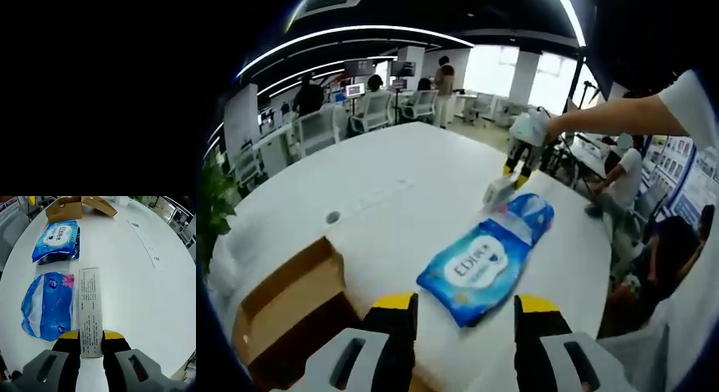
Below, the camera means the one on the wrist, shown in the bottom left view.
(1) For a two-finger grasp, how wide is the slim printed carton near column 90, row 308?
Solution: 2.7 cm
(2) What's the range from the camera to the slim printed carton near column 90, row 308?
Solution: 10.1 cm
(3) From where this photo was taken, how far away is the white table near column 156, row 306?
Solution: 17.0 cm
